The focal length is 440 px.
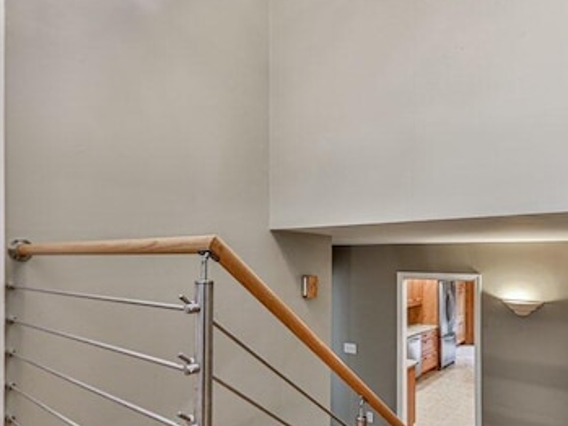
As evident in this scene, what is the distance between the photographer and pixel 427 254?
464 cm

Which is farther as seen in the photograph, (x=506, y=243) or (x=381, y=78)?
(x=506, y=243)

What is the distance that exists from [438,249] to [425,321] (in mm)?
3946

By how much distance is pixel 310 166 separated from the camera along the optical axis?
2553 mm

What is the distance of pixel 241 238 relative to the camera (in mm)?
2536

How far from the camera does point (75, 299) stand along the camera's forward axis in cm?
174

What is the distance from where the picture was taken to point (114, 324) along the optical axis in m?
1.87

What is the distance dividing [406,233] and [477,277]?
1.63 meters

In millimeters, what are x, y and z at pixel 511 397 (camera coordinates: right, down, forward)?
(2089, 1706, 3923)

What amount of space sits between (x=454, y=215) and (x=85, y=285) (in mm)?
1633

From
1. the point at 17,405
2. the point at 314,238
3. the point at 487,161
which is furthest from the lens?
the point at 314,238

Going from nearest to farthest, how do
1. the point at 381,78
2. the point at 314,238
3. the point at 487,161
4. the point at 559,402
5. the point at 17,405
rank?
the point at 17,405, the point at 487,161, the point at 381,78, the point at 314,238, the point at 559,402

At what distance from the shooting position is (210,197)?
236 centimetres

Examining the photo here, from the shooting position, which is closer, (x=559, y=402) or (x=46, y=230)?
(x=46, y=230)

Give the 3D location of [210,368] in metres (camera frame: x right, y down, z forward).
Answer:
(-0.15, 0.33, 0.91)

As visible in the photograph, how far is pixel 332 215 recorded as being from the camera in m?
2.43

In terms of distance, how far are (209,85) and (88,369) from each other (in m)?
1.51

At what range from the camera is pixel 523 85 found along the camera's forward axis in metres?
1.88

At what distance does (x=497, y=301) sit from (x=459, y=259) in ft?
1.75

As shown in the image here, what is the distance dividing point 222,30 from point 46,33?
3.23 feet

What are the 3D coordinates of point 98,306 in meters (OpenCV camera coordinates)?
(-0.78, 0.40, 1.83)

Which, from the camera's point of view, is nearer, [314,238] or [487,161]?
[487,161]

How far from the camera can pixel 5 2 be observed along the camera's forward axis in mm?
1640
